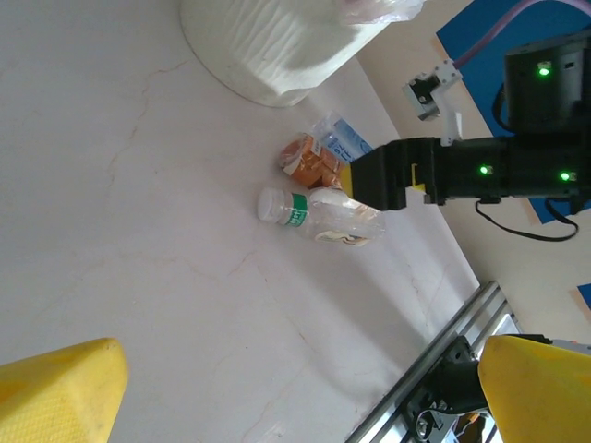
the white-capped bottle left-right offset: Right 3.4 centimeters.
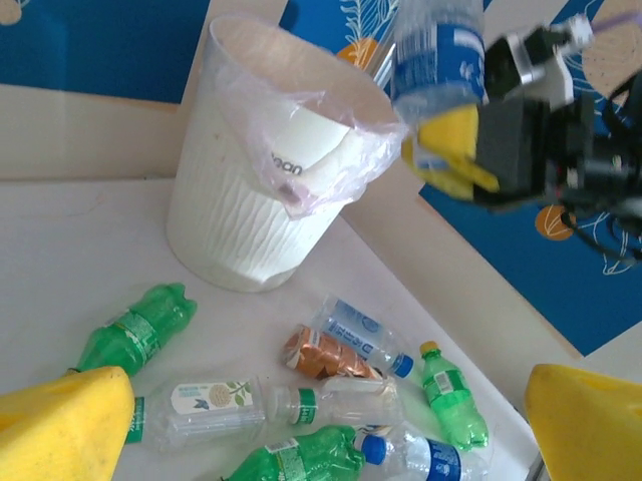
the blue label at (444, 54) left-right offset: Right 7.8 centimeters.
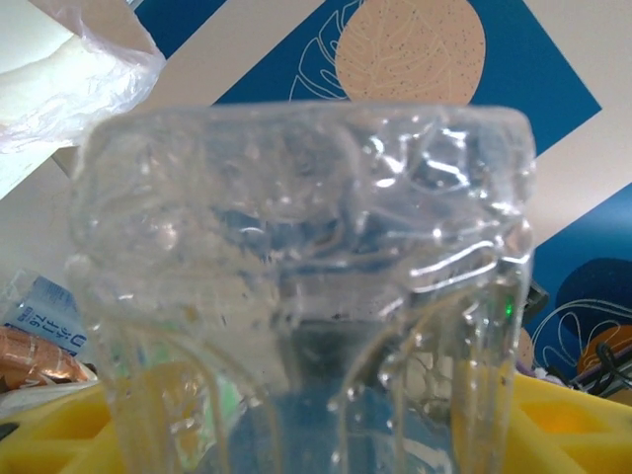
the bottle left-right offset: Left 28.8 centimeters.
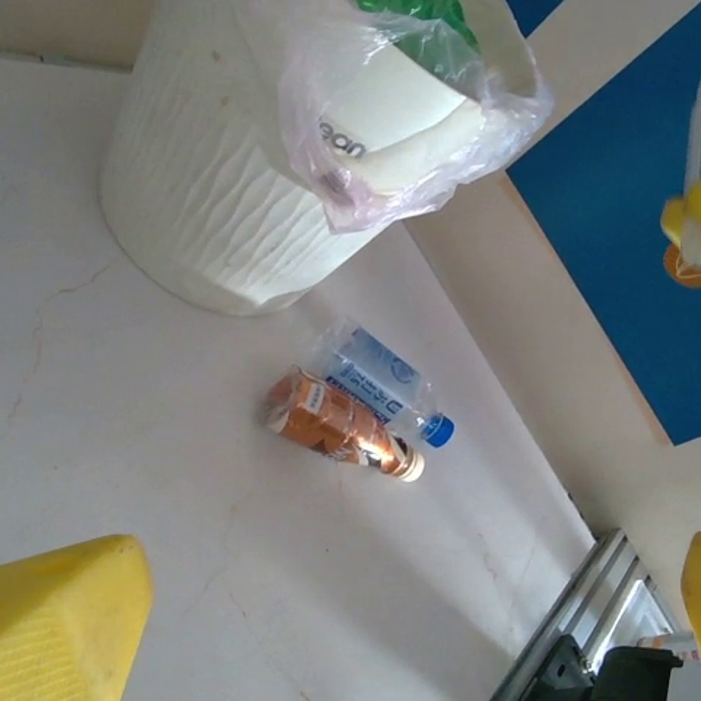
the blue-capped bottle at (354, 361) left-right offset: Left 5.1 centimeters.
